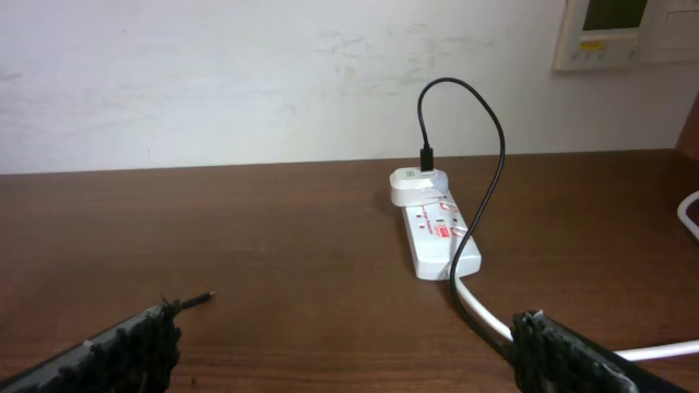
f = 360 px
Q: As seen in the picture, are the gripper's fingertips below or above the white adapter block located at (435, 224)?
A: Below.
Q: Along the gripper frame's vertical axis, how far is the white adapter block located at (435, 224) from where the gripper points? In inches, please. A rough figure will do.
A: 5 inches down.
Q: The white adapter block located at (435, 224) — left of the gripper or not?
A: No.
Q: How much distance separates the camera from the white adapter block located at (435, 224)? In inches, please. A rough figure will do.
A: 15 inches.
